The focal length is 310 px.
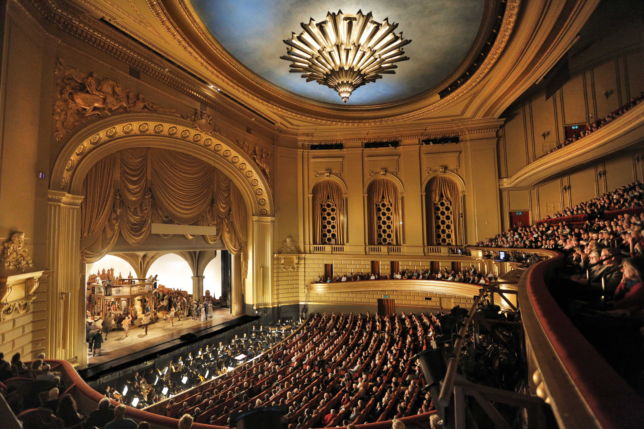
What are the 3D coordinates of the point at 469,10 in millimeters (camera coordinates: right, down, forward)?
(3981, -5515, 8234)

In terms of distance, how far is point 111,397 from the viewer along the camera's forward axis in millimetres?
7191

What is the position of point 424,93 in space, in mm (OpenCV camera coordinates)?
(4295, -5038, 12734)

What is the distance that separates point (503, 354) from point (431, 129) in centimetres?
1446

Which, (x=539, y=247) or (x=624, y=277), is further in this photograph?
(x=539, y=247)

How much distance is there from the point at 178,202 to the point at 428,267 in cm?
1137

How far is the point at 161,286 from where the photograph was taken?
17.4m

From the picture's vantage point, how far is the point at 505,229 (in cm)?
1389

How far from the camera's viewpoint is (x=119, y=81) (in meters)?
8.96

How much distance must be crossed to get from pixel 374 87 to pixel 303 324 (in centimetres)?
1029

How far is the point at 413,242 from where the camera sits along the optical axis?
15.1 metres

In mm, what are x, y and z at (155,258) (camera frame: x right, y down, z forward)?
(-9221, 2441, 16875)

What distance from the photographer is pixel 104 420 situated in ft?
9.52

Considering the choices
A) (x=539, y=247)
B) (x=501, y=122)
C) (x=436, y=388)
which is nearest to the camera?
(x=436, y=388)

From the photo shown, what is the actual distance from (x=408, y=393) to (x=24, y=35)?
35.7 ft

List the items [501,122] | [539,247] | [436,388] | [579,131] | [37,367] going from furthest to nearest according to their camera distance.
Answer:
[501,122] > [579,131] > [539,247] > [37,367] > [436,388]

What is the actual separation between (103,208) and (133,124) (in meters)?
2.73

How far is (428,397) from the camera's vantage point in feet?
18.7

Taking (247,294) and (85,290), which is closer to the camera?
(85,290)

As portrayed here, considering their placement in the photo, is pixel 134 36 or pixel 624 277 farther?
pixel 134 36

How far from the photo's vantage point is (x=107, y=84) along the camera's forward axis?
8.64m

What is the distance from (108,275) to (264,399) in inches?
523

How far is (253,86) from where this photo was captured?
11.9 meters
